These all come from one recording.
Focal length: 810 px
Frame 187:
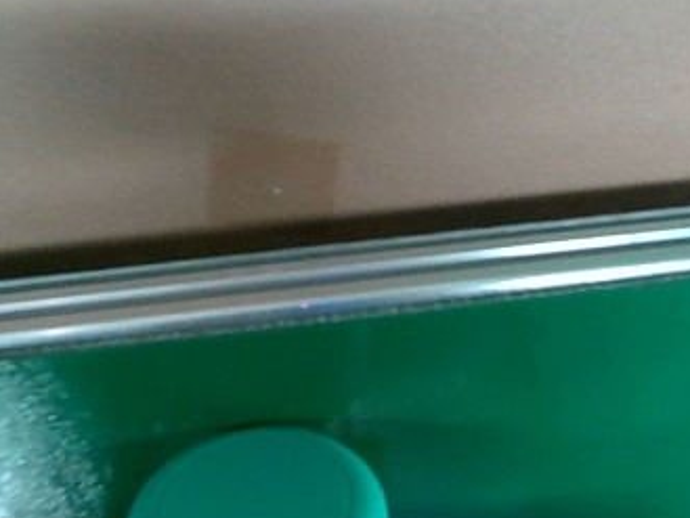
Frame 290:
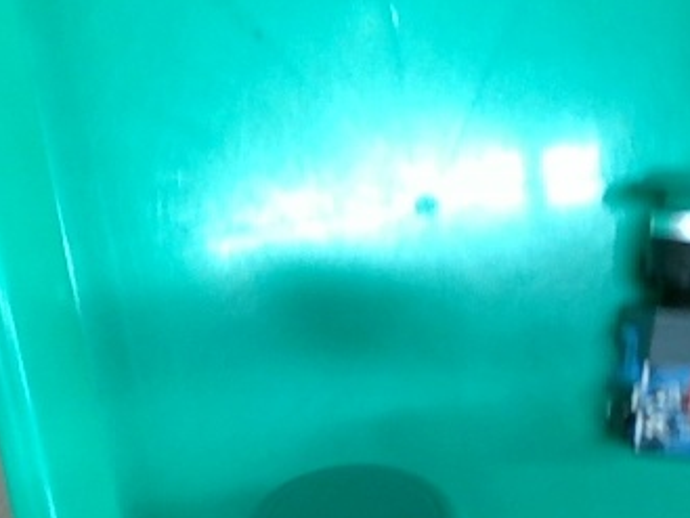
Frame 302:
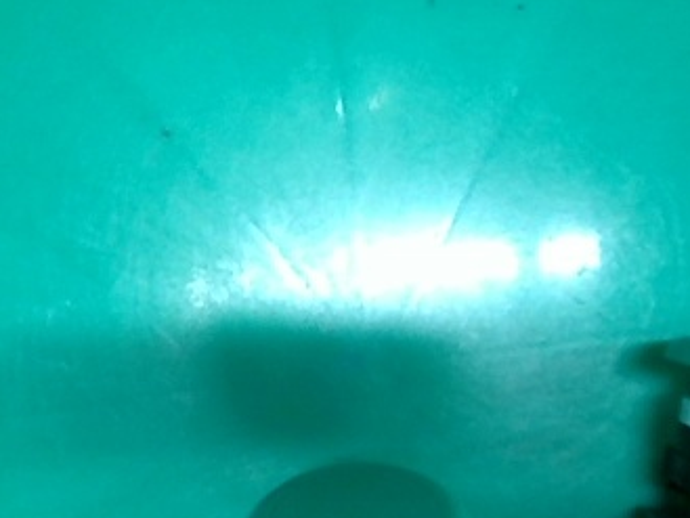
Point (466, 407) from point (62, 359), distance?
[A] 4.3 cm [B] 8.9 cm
[B]
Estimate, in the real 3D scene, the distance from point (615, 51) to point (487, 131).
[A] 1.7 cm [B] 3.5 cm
[B]
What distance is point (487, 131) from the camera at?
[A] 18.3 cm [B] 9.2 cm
[A]
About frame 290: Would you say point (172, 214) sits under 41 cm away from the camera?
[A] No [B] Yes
[B]
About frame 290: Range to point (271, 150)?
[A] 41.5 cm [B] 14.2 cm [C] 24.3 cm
[C]
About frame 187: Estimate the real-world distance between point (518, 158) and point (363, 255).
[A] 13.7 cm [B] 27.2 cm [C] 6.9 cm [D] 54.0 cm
[C]
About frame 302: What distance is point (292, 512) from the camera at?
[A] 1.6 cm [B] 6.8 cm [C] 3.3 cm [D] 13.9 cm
[D]
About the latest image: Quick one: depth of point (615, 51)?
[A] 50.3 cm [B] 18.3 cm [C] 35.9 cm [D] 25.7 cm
[B]
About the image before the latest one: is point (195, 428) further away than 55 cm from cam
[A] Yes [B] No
[B]
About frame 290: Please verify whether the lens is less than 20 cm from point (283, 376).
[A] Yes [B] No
[B]
